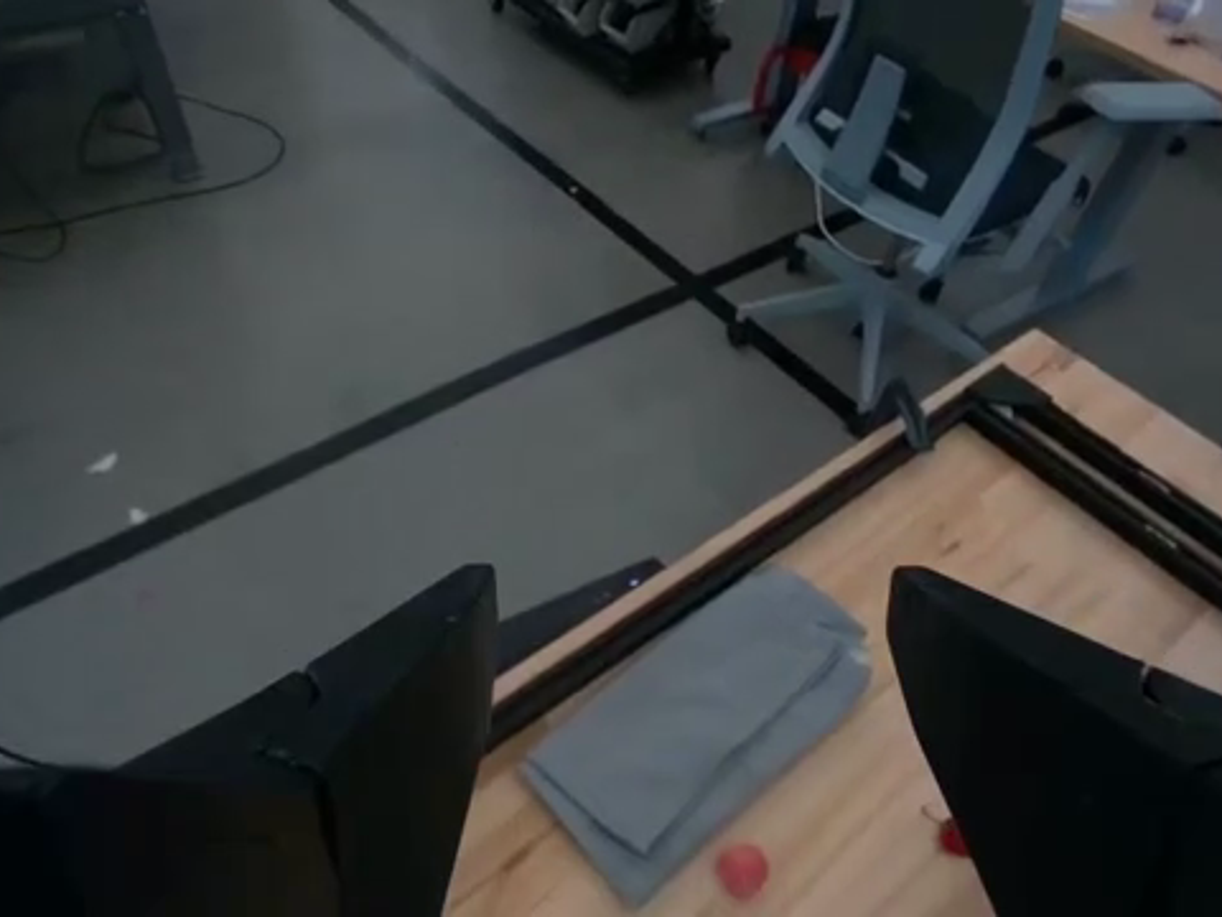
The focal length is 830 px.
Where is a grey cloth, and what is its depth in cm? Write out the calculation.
Location: (747, 686)
Edges: (576, 838), (831, 604)
Span in pixels = sqrt((831 - 576)^2 + (838 - 604)^2) = 346 px
Physical span ≈ 24.7 cm
Distance from the camera = focal length * physical span / span in pixels = 830 * 24.7 / 346 = 59.3 cm
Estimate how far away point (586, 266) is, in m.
2.337
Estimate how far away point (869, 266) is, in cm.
213.1
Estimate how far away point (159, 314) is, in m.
2.025
